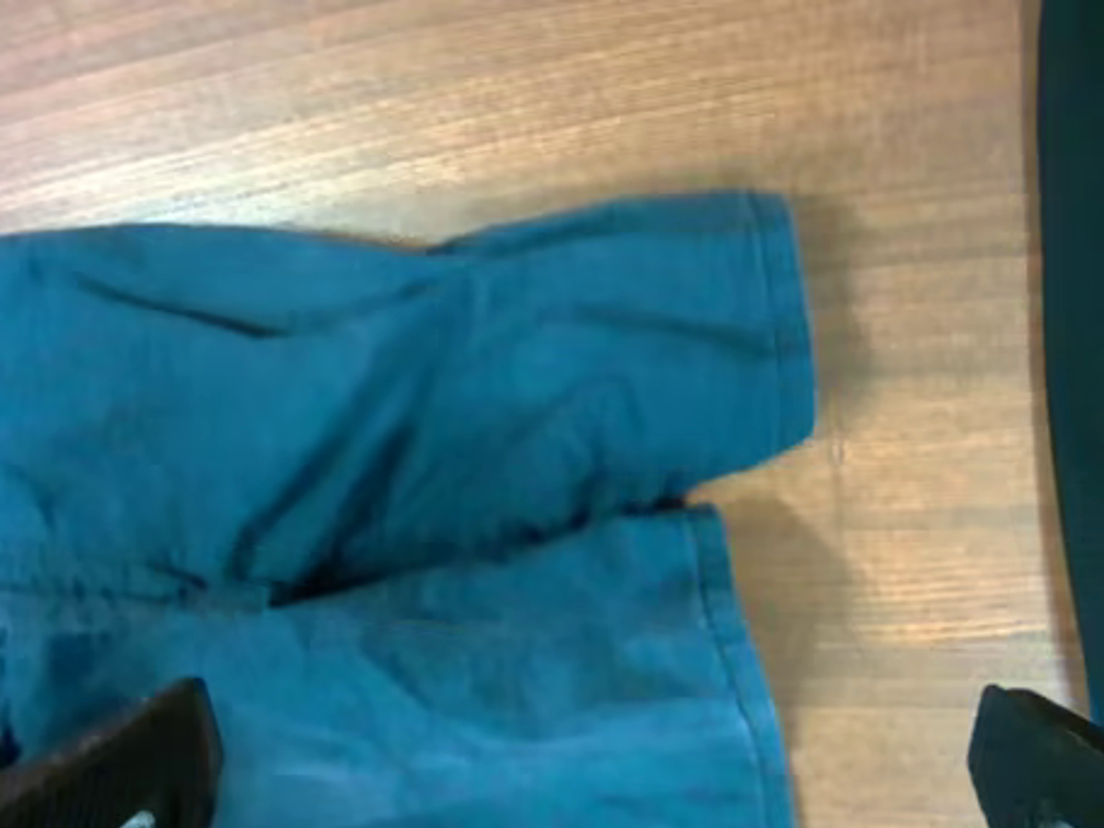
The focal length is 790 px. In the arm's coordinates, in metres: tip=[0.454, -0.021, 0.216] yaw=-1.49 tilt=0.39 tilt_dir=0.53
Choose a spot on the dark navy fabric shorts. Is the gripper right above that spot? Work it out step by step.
Dark navy fabric shorts: pixel (284, 463)
Going straight down, the gripper lands at: (714, 478)
Offset right in the image ≈ -0.191 m
Offset up in the image ≈ 0.001 m
Image right, in the arm's axes = (cos(yaw), sin(yaw)) = (cos(-1.49), sin(-1.49)) = (0.081, -0.997)
Image up, in the arm's axes = (-sin(yaw), cos(yaw)) = (0.997, 0.081)
Move = offset right × image right + offset up × image up = -0.191 × (0.081, -0.997) + 0.001 × (0.997, 0.081) = (-0.014, 0.191) m
Target = tip + move = (0.454, -0.021) + (-0.014, 0.191) = (0.440, 0.170) m
Distance to move = √((-0.014)² + 0.191²) = 0.192 m
Lined up (within 0.02 m)? 0.192 ≥ 0.02, so no
